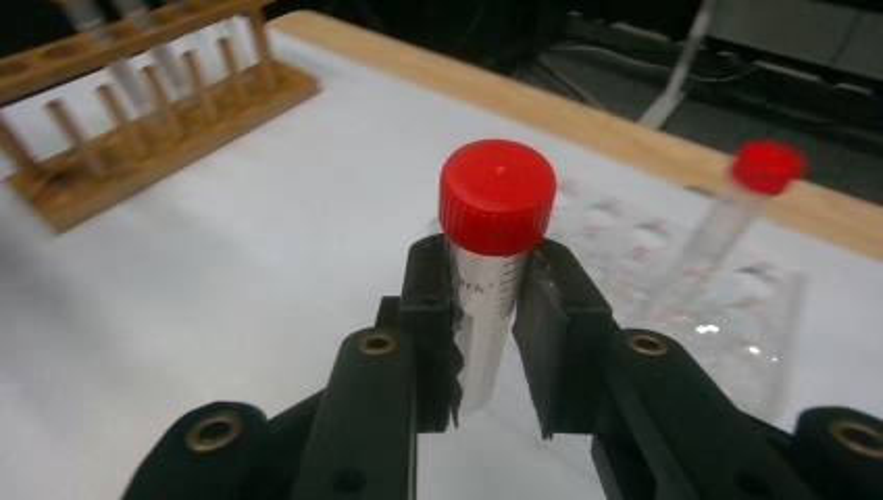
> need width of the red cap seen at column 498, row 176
1.8 cm
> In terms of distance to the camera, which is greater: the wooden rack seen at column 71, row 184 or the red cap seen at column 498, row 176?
the wooden rack
